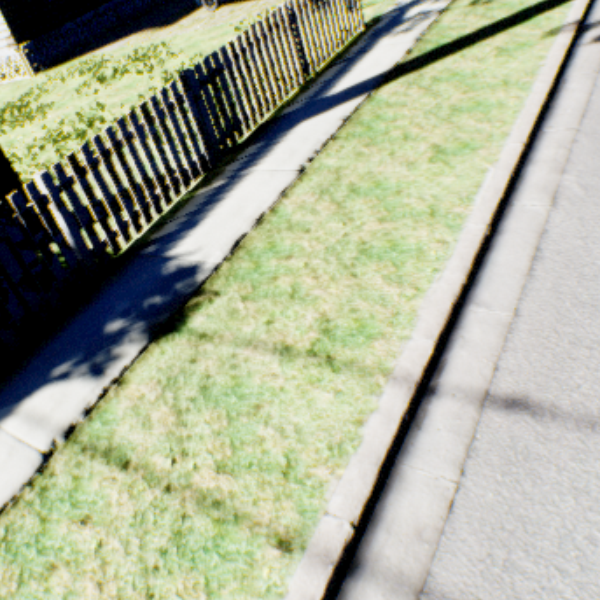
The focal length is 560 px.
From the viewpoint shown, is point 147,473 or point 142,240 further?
point 142,240

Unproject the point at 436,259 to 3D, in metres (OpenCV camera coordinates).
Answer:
(0.99, -0.33, 4.52)

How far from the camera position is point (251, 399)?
3826 millimetres

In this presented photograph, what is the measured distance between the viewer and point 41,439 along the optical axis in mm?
3954

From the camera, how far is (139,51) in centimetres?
1544

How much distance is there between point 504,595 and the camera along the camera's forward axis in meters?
2.81

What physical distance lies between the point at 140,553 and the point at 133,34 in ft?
63.6

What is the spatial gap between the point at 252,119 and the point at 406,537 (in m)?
6.12

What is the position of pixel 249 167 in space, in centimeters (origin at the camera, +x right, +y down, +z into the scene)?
(-65, -165, 675)

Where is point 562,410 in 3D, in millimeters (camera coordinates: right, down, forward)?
(1385, 575, 3462)

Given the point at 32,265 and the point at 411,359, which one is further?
the point at 32,265

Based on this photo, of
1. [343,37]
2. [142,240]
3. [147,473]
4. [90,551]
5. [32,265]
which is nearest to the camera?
[90,551]

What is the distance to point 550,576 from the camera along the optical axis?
2.84 meters

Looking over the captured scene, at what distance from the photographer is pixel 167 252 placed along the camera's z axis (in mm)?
5619

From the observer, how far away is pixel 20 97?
50.3 ft

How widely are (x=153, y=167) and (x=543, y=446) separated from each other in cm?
472

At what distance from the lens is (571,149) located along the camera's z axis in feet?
18.1

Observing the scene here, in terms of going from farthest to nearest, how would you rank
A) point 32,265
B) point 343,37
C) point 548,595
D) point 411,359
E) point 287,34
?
point 343,37, point 287,34, point 32,265, point 411,359, point 548,595

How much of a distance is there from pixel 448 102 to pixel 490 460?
15.3ft

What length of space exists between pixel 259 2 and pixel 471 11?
882cm

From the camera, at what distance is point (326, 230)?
5214 mm

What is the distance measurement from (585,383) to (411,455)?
1055 mm

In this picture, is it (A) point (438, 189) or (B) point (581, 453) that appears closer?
(B) point (581, 453)
